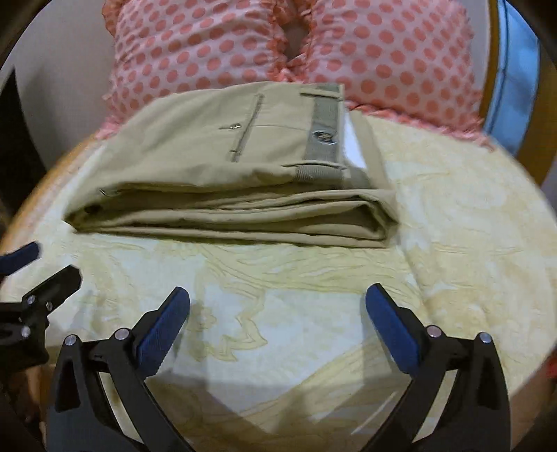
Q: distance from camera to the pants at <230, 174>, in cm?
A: around 14.0 centimeters
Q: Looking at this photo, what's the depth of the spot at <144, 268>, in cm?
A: around 13.2 centimeters
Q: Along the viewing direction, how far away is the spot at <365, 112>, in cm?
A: around 31.2 centimeters
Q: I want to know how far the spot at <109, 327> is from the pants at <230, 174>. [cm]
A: around 13.5 centimeters
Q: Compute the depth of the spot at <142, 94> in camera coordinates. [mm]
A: around 324 millimeters
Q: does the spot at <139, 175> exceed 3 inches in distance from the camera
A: yes
